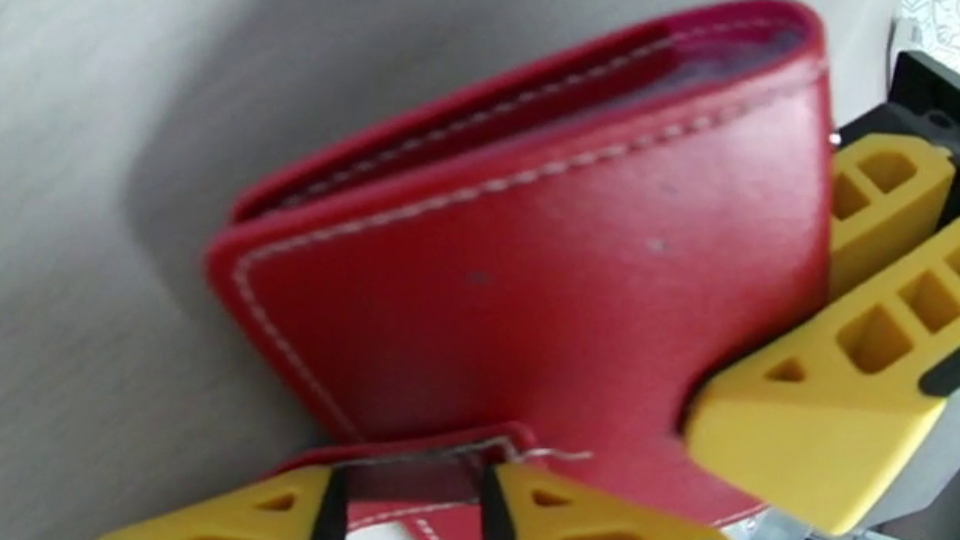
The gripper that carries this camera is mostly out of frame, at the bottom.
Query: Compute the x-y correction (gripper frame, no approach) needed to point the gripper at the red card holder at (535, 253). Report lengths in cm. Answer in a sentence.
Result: The sideways and vertical offset from the gripper's axis to the red card holder is 1.3 centimeters right and 4.8 centimeters up.
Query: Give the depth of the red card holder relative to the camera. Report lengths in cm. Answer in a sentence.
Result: Judging by eye, the red card holder is 6.7 centimeters from the camera.
